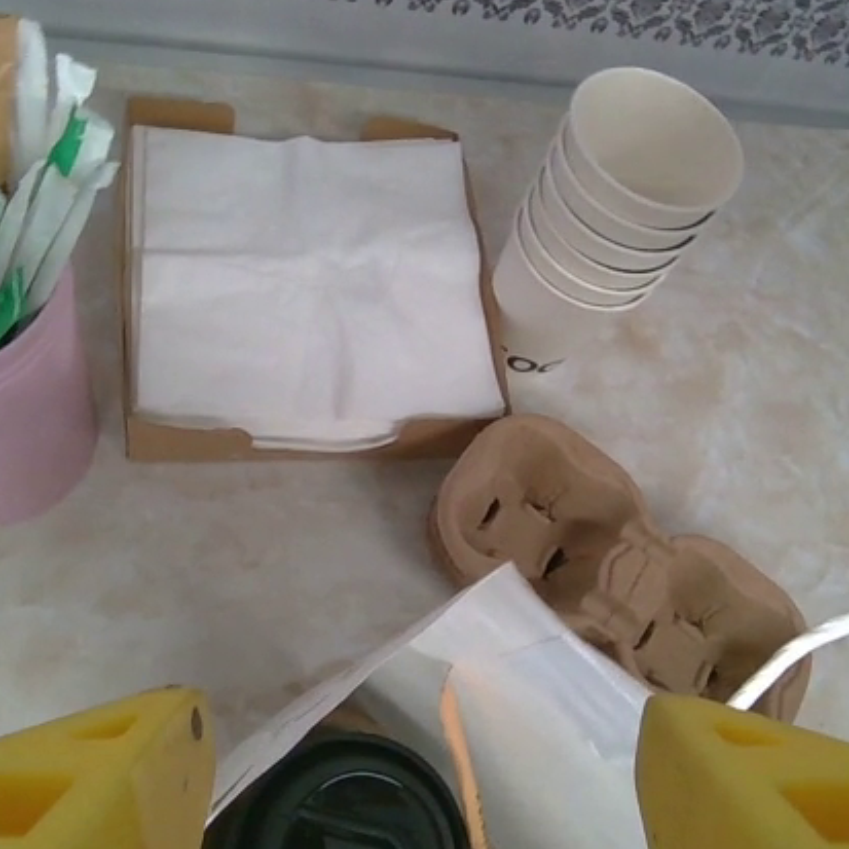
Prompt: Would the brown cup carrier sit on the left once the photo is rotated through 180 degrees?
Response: yes

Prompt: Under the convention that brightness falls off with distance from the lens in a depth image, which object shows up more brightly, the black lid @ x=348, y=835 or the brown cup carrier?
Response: the black lid

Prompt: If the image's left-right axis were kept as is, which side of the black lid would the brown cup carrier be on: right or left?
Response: right

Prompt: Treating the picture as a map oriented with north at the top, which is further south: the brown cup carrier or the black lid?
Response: the black lid

